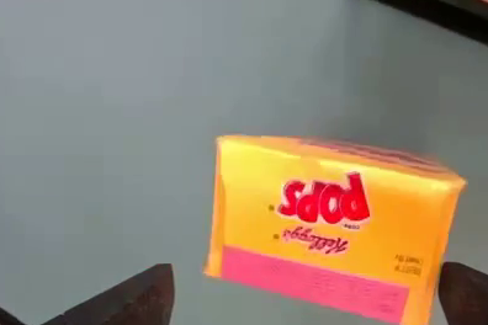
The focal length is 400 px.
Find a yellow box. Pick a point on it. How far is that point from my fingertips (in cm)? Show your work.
Where the fingertips would meet: at (317, 288), depth: about 10.9 cm
Yellow box: at (334, 211), depth: about 11.0 cm
Forward = object depth - fingertip depth = 11.0 - 10.9 = 0.1 cm
Right of the fingertips: about 0.5 cm
Down from the fingertips: about -2.1 cm
Straight-line distance = sqrt(forward^2 + right^2 + down^2) = sqrt(0.1^2 + 0.5^2 + (-2.1)^2) = 2.2 cm
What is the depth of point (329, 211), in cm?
11.0
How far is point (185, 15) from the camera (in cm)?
23.8
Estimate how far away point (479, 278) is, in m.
0.091
